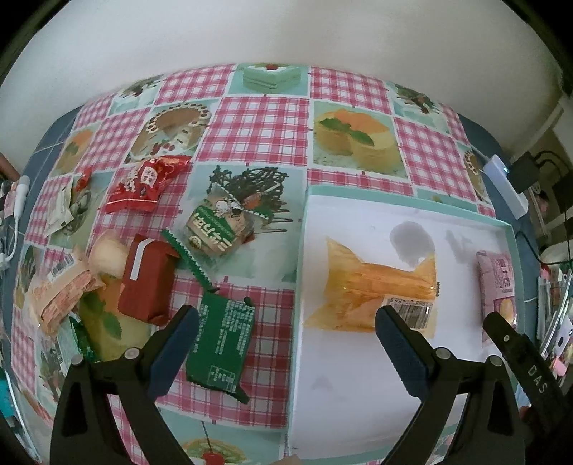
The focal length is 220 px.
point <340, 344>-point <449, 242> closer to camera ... point <340, 344>
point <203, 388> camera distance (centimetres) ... 14.7
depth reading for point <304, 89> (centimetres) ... 25.5
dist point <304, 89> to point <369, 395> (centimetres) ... 36.9
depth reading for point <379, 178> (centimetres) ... 21.9
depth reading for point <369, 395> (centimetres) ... 14.7
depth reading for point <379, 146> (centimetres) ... 23.4
